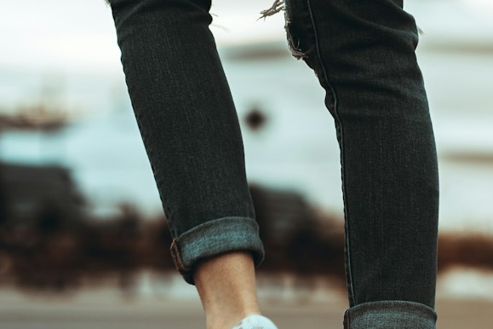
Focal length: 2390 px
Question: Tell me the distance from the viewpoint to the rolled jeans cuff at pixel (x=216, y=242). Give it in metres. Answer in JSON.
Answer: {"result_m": 2.86}

